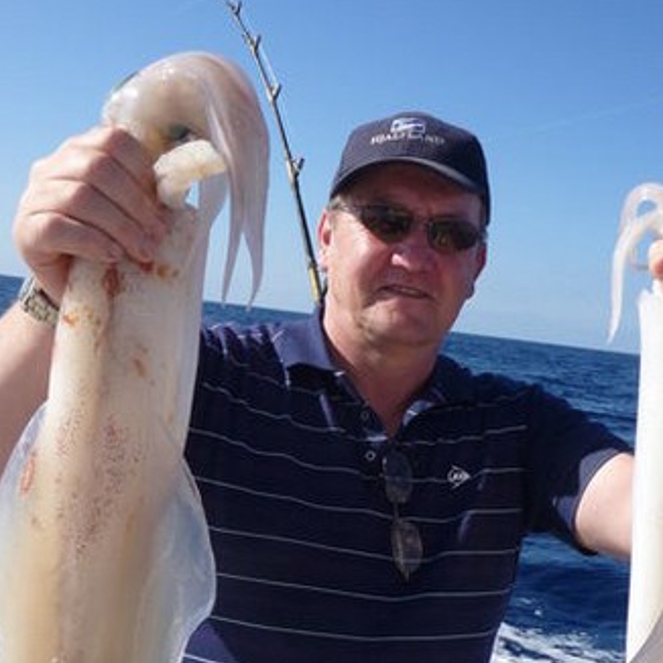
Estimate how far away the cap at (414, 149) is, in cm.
110.7
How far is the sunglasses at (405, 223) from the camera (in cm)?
111.3
